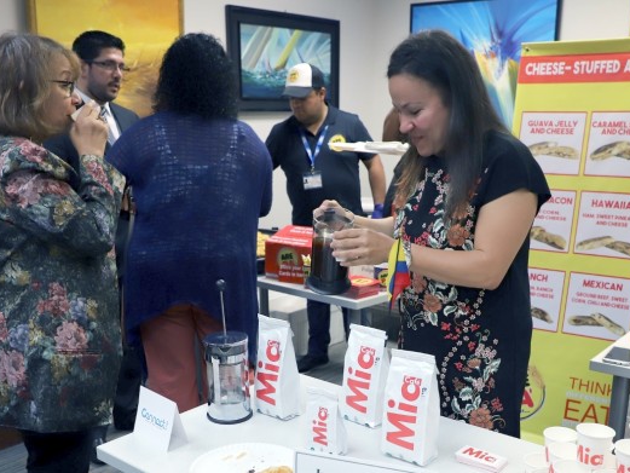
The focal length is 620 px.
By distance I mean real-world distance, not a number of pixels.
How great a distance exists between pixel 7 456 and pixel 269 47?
2734mm

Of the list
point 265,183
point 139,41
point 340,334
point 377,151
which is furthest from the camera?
point 340,334

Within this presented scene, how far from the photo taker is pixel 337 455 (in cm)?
101

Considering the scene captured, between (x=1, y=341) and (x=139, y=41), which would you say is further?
(x=139, y=41)

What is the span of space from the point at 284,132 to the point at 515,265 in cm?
221

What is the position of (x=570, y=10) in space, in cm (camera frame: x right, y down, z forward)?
(161, -143, 397)

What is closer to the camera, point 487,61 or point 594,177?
point 594,177

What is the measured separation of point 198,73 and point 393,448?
1246 mm

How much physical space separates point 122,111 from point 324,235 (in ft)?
3.81

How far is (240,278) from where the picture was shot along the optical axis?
1.98 m

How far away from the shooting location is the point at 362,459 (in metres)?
0.97

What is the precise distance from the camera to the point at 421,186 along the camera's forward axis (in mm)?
1422

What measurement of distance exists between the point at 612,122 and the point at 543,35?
178cm

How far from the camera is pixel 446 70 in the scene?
1.27m

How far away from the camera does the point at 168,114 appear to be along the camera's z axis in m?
1.85

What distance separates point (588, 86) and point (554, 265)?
75cm

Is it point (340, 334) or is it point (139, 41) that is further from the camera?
point (340, 334)

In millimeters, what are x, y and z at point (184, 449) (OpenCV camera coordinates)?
(-238, 387, 1134)

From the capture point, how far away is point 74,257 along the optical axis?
1.53m

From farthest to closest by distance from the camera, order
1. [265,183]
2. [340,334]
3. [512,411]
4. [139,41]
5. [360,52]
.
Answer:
[360,52]
[340,334]
[139,41]
[265,183]
[512,411]

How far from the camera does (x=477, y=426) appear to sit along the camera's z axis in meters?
1.30

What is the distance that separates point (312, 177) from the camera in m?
3.30

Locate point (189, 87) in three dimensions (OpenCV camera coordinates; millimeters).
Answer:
(-368, -436, 1826)
